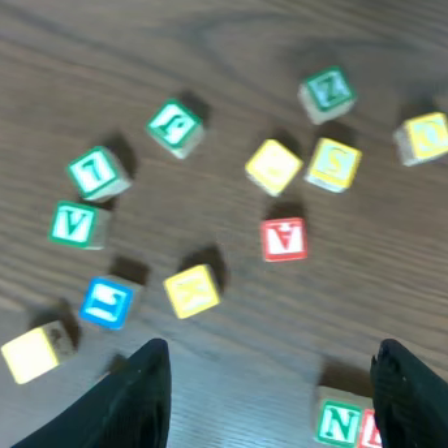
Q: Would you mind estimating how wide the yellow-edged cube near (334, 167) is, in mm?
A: 33mm
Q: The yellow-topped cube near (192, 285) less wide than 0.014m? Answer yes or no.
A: no
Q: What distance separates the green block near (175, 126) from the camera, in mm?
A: 313mm
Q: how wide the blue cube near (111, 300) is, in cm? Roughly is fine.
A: 3cm
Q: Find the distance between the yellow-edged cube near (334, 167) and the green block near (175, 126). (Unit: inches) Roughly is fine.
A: 5in
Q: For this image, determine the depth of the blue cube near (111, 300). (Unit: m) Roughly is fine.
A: 0.30m
